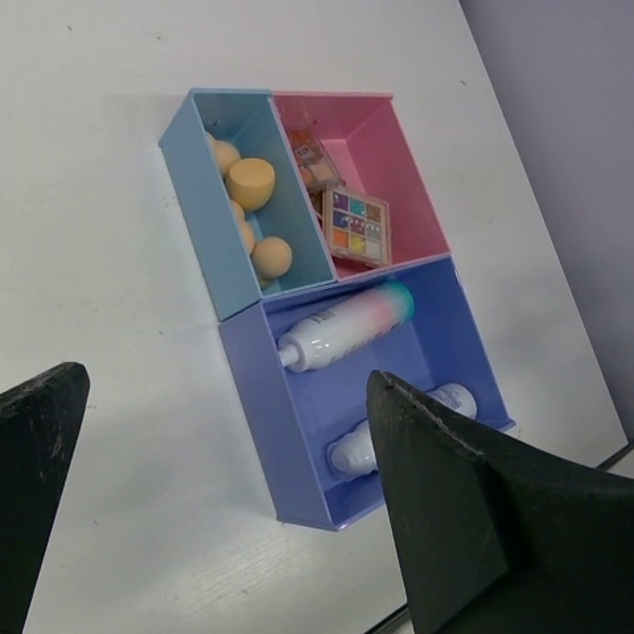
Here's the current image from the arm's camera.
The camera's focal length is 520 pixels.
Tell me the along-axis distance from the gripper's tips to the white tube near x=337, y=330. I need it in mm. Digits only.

185

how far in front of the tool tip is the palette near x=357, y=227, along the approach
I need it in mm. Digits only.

294

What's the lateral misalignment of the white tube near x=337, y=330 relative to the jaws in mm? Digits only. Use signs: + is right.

+81

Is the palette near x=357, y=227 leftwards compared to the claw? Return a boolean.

False

